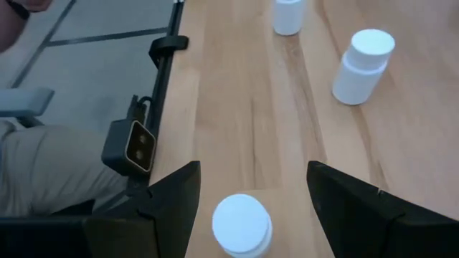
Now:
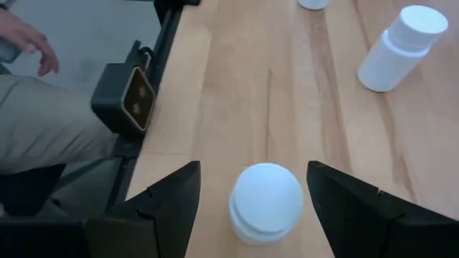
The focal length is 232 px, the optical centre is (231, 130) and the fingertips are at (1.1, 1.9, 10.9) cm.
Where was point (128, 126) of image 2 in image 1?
[134, 170]
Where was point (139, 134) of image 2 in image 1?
[145, 175]
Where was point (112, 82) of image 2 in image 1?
[117, 137]
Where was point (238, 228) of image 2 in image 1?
[224, 250]
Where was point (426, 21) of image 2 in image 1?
[375, 44]
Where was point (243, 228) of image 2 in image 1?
[226, 249]
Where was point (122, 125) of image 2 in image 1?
[130, 169]
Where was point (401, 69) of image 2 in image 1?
[366, 85]
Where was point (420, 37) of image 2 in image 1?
[373, 58]
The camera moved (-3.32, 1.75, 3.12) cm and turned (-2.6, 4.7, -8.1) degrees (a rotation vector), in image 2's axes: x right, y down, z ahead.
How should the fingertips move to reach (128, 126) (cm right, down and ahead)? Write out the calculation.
Same point in image 1: (134, 170)
Lens distortion: small
With the camera's turn undone = (134, 170) rotated by (2.6, -4.7, 8.1) degrees = (107, 145)
Shift in x = 107 - 128 = -21 px
Pixels from centre = 107 - 231 = -124 px
Depth = (focal length · move right - pixels from centre · move ahead) / shift = (232 · (-3.32) - (-124) · 3.12) / (-21) = (-770.24 - (-386.88)) / (-21) = -383.36 / (-21) = 18.3 cm
Right of the camera = (x - centre x) · depth / focal length = (128 - 231) · 18.3 / 232 = -8.1 cm
Down from the camera = (y - centre y) · depth / focal length = (126 - 130) · 18.3 / 232 = -0.3 cm
Offset = (right, down, depth) - fingertips = (-8.1, -0.3, 18.3) - (1.1, 1.9, 10.9) = (-9.2, -2.2, 7.4) cm
Between the fingers? no
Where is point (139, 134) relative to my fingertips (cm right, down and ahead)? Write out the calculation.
Same point in image 1: (145, 175)
Lens distortion: small
With the camera's turn undone = (145, 175) rotated by (2.6, -4.7, 8.1) degrees = (118, 151)
Shift in x = 118 - 139 = -21 px
Pixels from centre = 118 - 231 = -113 px
Depth = (focal length · move right - pixels from centre · move ahead) / shift = (232 · (-3.32) - (-113) · 3.12) / (-21) = (-770.24 - (-352.56)) / (-21) = -417.68 / (-21) = 19.9 cm
Right of the camera = (x - centre x) · depth / focal length = (139 - 231) · 19.9 / 232 = -7.9 cm
Down from the camera = (y - centre y) · depth / focal length = (134 - 130) · 19.9 / 232 = 0.3 cm
Offset = (right, down, depth) - fingertips = (-7.9, 0.3, 19.9) - (1.1, 1.9, 10.9) = (-9.0, -1.6, 9.0) cm
Between the fingers? no
